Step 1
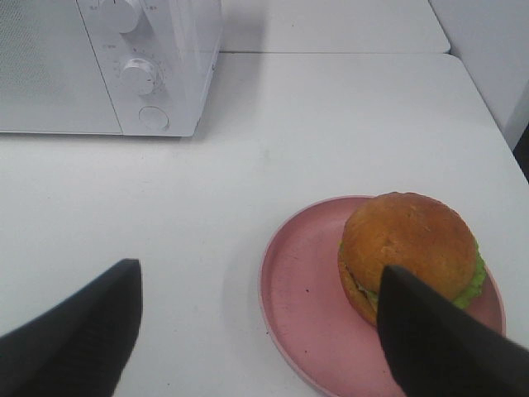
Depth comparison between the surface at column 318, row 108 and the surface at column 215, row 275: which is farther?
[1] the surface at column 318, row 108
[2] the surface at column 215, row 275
1
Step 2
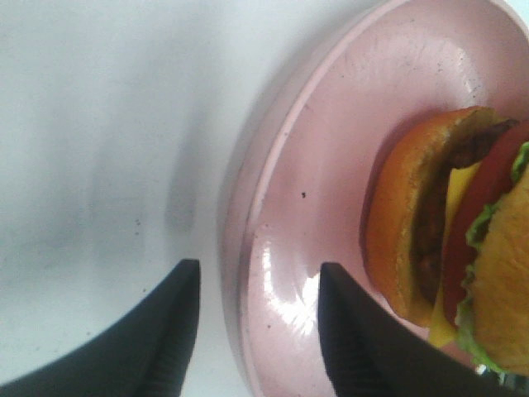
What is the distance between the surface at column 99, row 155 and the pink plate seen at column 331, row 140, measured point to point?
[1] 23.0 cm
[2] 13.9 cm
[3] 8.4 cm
3
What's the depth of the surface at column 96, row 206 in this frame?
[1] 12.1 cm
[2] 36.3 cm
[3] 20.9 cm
1
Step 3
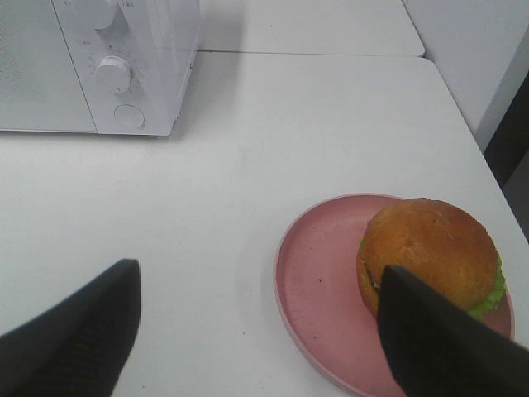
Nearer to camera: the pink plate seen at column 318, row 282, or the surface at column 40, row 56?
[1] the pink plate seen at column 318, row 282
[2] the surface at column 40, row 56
1
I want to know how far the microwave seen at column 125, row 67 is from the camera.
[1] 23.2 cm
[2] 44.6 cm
2
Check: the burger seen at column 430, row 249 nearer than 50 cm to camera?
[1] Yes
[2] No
1
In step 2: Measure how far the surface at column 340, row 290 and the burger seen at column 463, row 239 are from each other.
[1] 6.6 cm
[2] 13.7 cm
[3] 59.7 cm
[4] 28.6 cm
1
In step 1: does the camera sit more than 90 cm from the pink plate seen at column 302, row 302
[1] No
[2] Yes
1
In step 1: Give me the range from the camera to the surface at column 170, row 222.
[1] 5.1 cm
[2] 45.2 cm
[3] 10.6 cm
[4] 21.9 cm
2
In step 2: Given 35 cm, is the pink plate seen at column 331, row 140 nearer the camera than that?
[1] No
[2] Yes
2
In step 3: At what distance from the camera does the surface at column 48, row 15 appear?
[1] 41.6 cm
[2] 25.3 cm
1
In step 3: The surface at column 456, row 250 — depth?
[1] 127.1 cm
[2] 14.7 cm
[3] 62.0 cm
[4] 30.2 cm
4
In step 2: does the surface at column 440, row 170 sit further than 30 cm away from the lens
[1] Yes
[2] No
2
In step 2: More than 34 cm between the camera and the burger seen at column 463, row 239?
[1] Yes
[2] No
2
